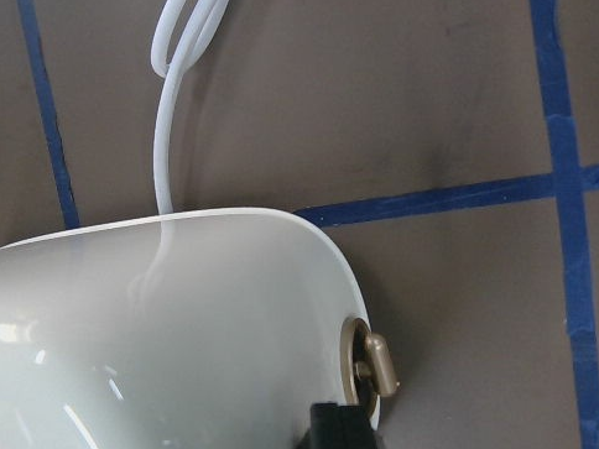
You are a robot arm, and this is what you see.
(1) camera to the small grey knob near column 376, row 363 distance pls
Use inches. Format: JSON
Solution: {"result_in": 8.5}
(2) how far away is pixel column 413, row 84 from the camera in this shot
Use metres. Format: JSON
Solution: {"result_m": 0.239}
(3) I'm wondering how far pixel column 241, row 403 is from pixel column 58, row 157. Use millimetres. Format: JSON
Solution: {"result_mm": 206}
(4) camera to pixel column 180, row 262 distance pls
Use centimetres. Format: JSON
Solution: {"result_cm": 17.7}
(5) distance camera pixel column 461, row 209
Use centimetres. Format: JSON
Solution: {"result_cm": 24.1}
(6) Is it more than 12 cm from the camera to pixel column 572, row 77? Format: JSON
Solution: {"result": true}
